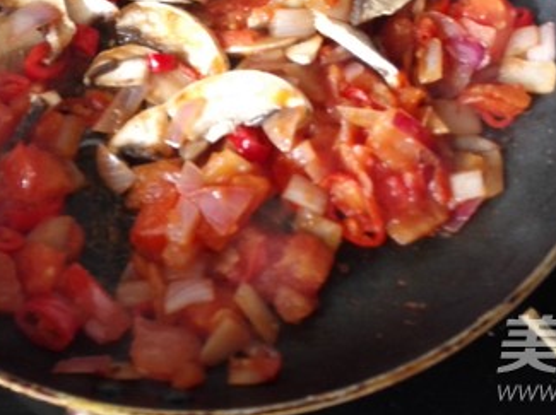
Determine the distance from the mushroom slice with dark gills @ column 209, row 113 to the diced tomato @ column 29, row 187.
54 millimeters
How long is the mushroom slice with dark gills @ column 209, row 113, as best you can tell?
55 millimeters
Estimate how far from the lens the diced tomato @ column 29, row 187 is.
415 millimeters
